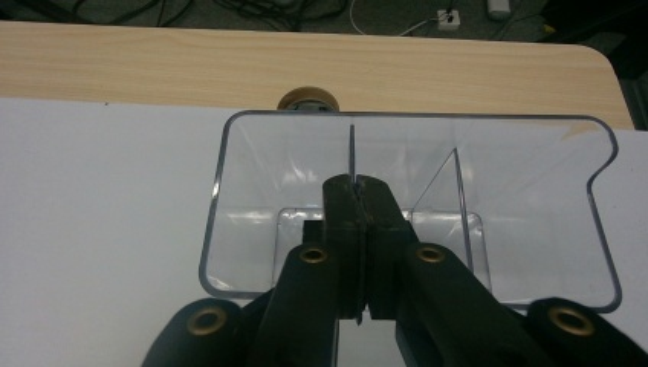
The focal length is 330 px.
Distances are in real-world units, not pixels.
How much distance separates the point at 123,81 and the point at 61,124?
0.062m

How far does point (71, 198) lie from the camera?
0.702 ft

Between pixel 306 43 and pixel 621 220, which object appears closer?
pixel 621 220

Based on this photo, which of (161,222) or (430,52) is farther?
(430,52)

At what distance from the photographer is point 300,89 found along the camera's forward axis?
270 millimetres

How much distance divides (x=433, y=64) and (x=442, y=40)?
0.097 ft

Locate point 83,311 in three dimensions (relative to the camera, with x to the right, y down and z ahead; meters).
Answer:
(-0.135, 0.072, 0.186)

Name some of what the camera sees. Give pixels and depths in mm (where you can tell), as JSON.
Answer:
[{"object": "holder", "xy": [520, 199]}, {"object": "round brass fitting", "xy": [307, 100], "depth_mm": 268}]

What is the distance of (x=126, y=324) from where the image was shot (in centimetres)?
18.2

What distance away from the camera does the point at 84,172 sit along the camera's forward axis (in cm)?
22.1

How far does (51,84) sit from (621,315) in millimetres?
432

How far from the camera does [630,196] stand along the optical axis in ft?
0.669

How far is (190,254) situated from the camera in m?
0.197

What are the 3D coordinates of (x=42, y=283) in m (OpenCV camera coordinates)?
(-0.164, 0.059, 0.193)

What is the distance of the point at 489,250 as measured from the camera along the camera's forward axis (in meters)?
0.195

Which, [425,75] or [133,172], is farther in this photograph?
[425,75]

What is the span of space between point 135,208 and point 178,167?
3.7 cm

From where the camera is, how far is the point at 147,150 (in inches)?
8.90
